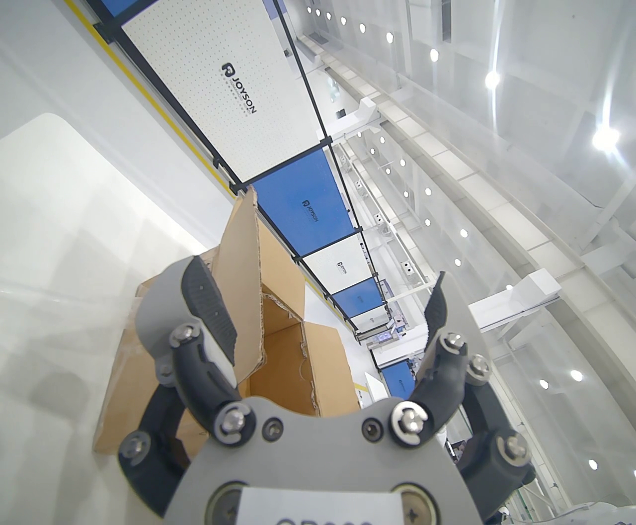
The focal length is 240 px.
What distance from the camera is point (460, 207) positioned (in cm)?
847.8

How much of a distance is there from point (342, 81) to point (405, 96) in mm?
3206

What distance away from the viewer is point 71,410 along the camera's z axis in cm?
23.3

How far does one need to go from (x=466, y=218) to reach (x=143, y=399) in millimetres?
9702

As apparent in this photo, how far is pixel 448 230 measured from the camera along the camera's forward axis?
9.042 meters

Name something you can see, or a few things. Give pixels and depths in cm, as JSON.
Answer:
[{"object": "box", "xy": [282, 324], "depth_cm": 56.8}]

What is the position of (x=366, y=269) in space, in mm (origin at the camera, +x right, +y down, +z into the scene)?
(763, 126, 4240)

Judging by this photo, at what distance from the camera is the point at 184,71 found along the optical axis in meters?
1.686

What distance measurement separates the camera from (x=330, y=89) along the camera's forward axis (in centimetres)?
1087.5

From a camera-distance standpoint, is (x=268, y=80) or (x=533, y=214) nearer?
(x=268, y=80)

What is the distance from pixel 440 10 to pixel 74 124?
11.295 meters

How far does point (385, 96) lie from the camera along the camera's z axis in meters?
10.642

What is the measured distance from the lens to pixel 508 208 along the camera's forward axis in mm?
7286

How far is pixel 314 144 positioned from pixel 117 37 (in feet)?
5.410

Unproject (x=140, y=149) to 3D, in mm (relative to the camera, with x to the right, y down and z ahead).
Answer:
(-1133, -698, 1400)

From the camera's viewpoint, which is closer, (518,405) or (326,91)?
(518,405)

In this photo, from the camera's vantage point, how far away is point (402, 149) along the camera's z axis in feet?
33.073

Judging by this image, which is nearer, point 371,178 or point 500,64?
point 500,64
